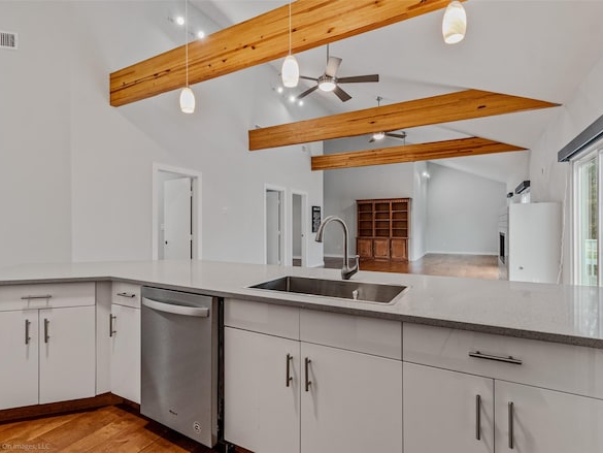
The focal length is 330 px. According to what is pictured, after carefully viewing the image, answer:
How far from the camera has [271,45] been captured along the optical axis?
2.63 meters

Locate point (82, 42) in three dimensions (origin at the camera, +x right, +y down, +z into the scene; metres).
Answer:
(-2.28, -1.92, 3.54)

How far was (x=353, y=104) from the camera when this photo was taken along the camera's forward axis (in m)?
8.18

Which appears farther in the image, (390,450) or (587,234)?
(587,234)

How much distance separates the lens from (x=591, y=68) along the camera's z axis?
2399 mm

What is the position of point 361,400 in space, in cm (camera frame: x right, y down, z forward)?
(24, 71, 134)

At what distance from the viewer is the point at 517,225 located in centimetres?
368

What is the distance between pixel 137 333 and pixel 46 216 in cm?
206

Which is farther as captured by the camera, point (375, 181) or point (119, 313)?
point (375, 181)

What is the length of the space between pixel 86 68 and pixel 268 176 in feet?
12.6

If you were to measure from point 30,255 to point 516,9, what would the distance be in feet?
14.2

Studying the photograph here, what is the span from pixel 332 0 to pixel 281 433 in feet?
8.70

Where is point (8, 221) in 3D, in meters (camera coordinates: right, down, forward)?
(-2.65, -0.05, 3.08)

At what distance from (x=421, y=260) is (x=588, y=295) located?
9.49 meters

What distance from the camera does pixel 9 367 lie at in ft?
6.61

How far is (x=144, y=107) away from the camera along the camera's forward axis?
165 inches

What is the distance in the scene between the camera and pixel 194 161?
5040 millimetres

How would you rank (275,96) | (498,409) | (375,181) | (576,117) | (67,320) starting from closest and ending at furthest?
(498,409), (67,320), (576,117), (275,96), (375,181)

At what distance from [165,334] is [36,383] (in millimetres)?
939

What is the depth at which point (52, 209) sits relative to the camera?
3.31 m

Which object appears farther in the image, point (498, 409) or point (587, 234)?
point (587, 234)

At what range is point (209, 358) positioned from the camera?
5.55ft

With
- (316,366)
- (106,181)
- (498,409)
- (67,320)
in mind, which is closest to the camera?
(498,409)
